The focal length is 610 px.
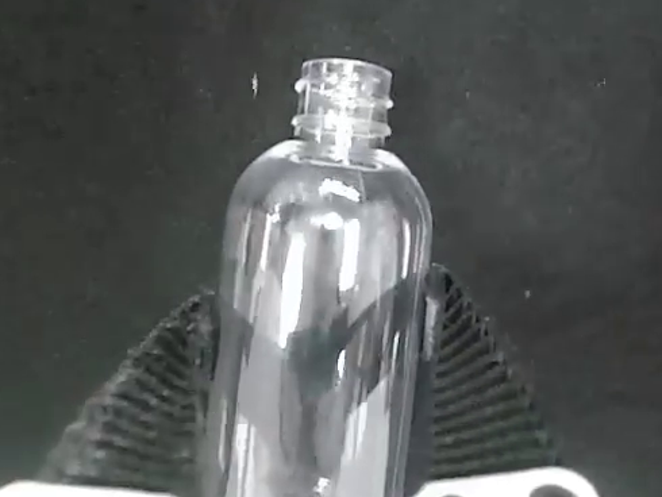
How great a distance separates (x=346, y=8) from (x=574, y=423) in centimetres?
12.6

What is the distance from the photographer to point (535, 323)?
0.519 feet

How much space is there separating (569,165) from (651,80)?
0.024m

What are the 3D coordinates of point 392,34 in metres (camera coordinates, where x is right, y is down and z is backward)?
(0.013, -0.046, -0.130)

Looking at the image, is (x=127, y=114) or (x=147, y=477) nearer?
(x=147, y=477)

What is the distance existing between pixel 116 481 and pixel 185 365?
2.5cm

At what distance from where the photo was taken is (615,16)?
0.127 meters

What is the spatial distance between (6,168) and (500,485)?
0.417ft

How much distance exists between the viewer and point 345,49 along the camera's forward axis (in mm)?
131

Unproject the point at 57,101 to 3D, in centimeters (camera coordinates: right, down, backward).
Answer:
(-6.2, -3.3, -13.8)

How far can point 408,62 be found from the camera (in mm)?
132

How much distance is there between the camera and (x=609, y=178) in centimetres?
14.1

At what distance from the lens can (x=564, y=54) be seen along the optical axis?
13.0 centimetres

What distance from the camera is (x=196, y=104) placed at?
0.137 m

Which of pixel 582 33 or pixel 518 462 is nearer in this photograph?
pixel 518 462

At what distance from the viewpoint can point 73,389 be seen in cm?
16.8

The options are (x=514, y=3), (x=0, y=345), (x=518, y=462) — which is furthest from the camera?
(x=0, y=345)

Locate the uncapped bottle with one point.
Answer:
(326, 210)
